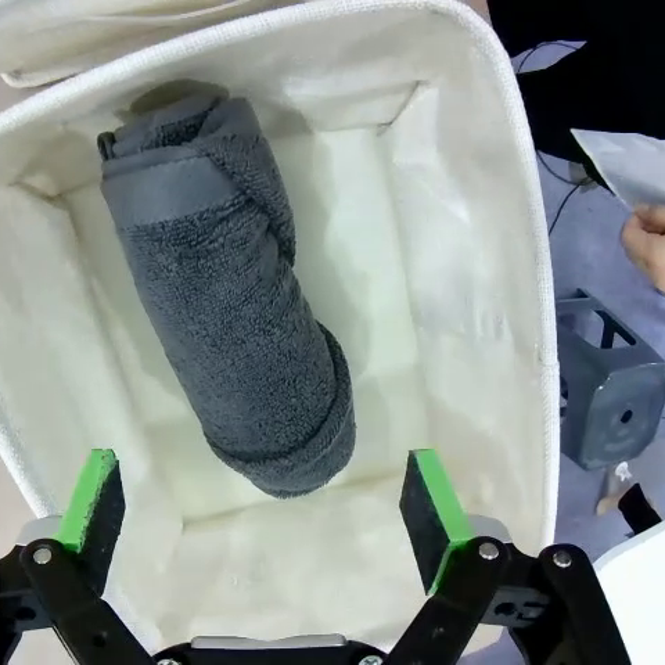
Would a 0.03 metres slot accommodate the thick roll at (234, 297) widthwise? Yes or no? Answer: no
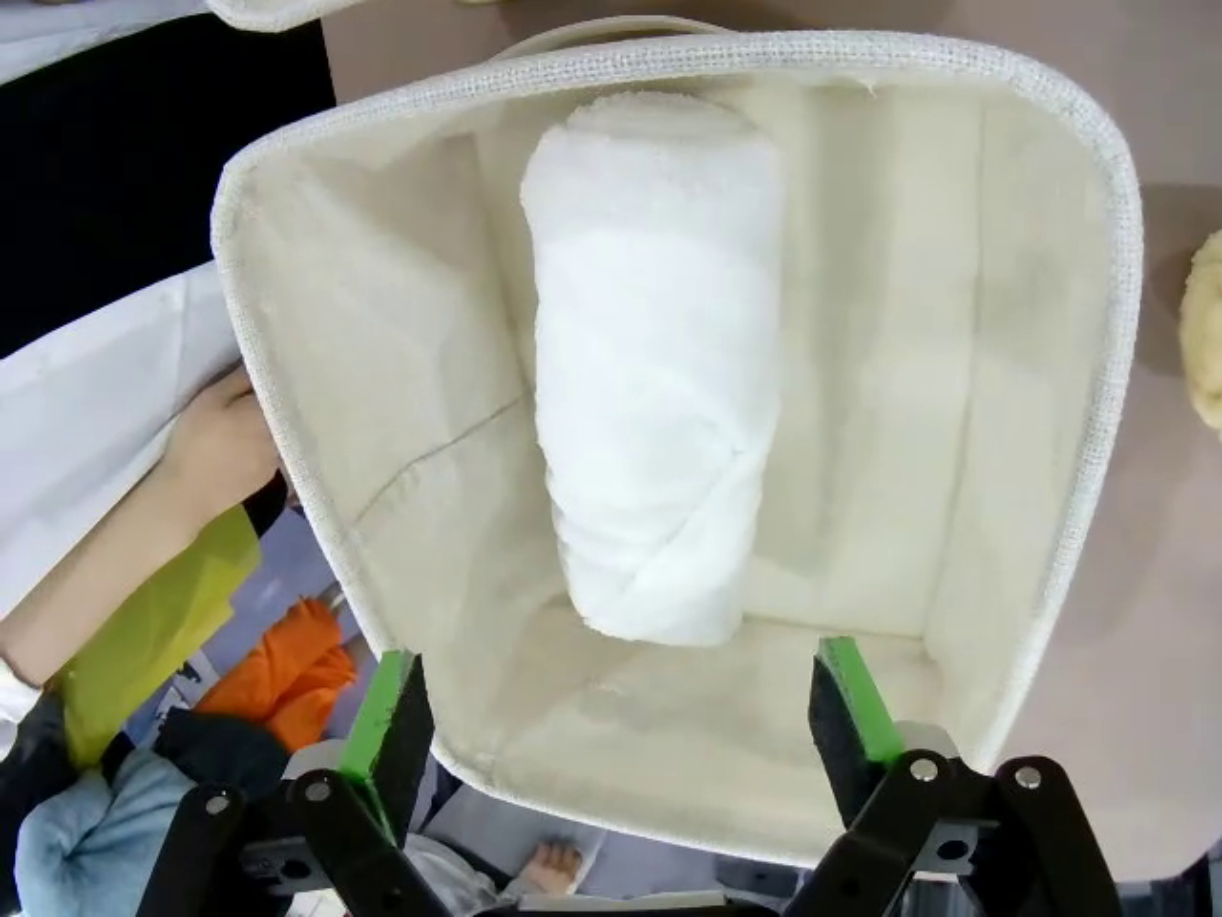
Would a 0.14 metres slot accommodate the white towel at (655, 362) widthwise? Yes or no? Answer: yes
